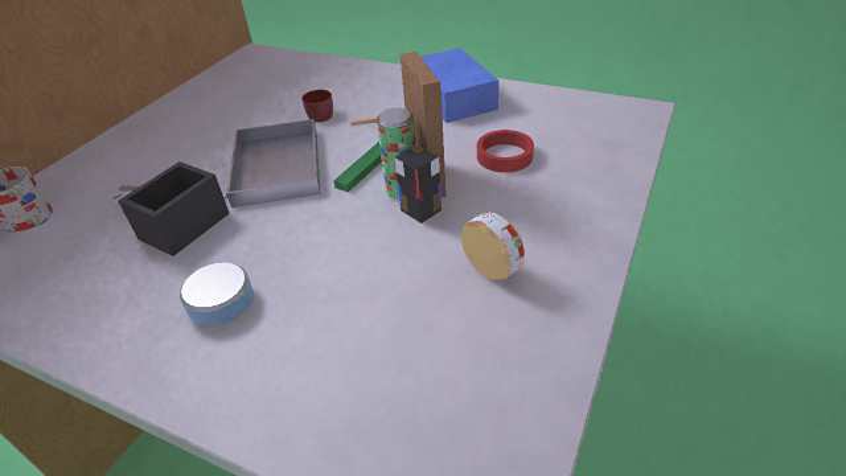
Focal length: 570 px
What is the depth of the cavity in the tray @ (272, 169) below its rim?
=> 2.4 cm
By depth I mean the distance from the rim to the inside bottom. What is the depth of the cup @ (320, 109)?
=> 3.6 cm
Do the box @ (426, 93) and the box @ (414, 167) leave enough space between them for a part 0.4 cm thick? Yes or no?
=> Yes
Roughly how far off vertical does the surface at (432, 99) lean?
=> 0°
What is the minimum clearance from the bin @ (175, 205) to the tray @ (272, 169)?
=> 1.2 cm
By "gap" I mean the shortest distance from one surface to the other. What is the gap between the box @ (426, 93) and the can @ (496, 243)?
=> 13.0 cm
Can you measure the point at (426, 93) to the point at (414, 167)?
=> 9.9 cm
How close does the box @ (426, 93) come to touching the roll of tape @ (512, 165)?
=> 8.1 cm
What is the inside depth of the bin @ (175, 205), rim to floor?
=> 6.4 cm
